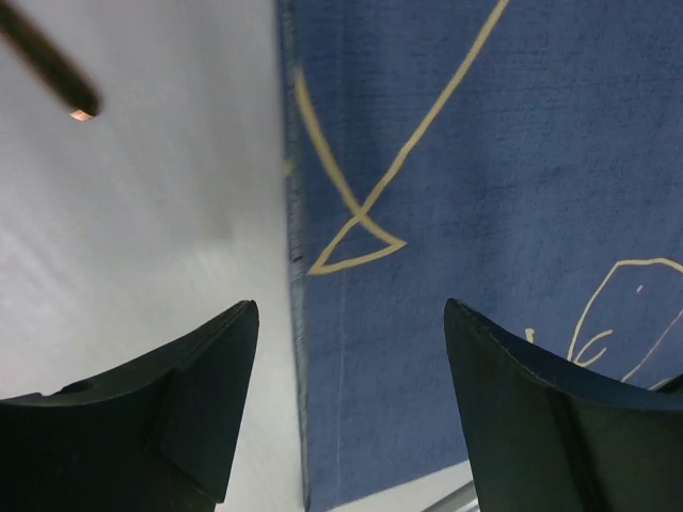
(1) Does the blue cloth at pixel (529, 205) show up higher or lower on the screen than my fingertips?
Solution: higher
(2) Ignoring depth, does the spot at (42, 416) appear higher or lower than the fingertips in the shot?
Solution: lower
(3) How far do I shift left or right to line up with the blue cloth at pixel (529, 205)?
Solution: right: 9.5 cm
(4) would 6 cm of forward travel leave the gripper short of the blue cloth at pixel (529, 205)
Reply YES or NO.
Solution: YES
